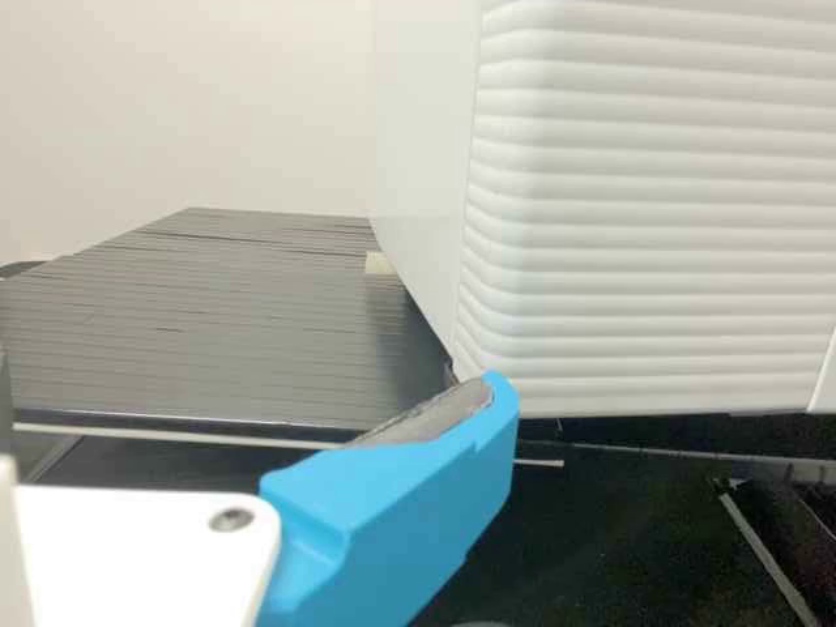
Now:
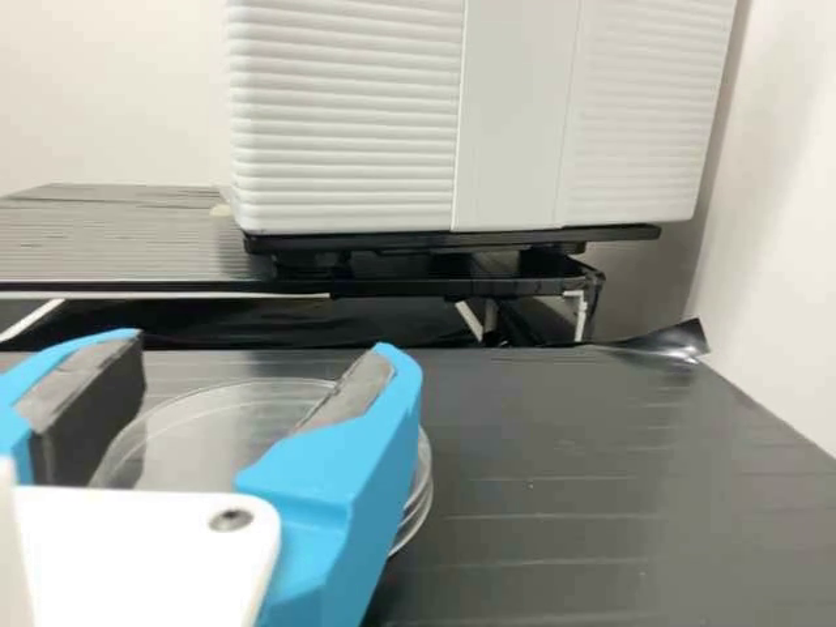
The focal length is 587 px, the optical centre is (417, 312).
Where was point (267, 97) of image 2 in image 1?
[555, 221]
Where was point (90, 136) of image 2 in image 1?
[225, 154]
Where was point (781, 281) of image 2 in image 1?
out of view
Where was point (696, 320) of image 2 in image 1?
out of view
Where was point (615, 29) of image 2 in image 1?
out of view
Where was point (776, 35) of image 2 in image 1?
out of view
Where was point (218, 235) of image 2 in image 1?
[381, 318]
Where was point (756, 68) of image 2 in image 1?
out of view
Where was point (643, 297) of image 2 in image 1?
out of view
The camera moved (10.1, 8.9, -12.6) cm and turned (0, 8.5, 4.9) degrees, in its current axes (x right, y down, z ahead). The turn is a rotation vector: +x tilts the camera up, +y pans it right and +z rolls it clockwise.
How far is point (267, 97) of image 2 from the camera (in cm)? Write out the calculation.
In image 1: (555, 221)
Lens distortion: small
With the camera's turn undone = (555, 221) rotated by (0, -8.5, -4.9) degrees = (458, 215)
Shift in x = 458 - 267 = 191 px
Pixels from centre = 458 - 417 = 41 px
Depth = (focal length × move right - pixels from centre × move ahead) / shift = (587 × 10.1 - 41 × (-12.6)) / 191 = (5928.7 - (-516.6)) / 191 = 6445.3 / 191 = 33.7 cm
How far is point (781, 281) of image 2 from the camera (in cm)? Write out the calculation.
In image 1: out of view, so can't triangulate
Estimated depth ≈ 43.3 cm
